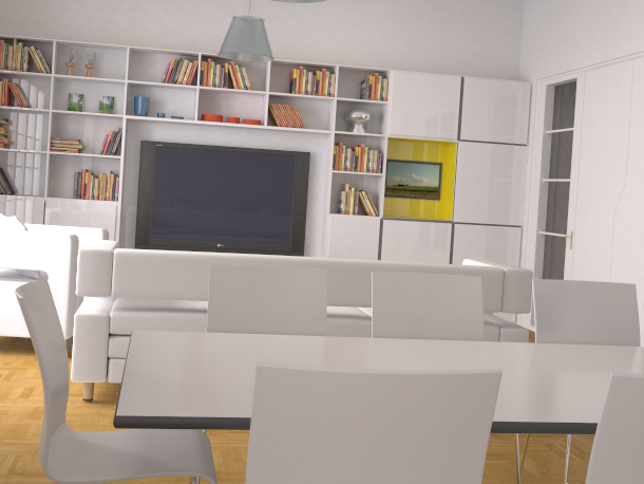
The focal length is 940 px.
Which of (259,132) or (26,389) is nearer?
(26,389)

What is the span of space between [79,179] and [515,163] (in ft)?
14.1

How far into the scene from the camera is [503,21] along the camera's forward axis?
976 centimetres

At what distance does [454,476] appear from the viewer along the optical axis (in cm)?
186

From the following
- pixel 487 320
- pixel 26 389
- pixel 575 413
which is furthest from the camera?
pixel 487 320

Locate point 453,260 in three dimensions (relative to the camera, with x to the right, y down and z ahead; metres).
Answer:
(1.33, 0.18, 9.43)

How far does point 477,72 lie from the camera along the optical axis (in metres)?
9.74

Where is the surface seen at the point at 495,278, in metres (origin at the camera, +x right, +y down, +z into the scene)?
(1.02, 0.21, 5.50)

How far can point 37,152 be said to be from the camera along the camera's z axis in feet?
28.6

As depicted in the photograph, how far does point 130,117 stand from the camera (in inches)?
347

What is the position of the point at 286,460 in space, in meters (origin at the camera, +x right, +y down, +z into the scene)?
(-0.07, 0.41, 1.79)

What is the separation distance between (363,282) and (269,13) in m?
4.77

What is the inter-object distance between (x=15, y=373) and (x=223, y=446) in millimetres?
1959

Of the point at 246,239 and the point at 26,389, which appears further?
the point at 246,239

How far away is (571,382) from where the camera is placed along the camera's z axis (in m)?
2.80

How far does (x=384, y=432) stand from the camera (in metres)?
1.78

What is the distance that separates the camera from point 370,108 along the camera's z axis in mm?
9492

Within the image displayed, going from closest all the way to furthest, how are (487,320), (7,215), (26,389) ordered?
(26,389)
(487,320)
(7,215)

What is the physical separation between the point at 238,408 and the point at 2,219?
16.1 feet

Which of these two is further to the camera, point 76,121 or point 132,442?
point 76,121

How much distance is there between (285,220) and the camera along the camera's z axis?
9.33 m

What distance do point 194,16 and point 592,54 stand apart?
12.6 feet

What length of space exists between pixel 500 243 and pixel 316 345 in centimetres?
657
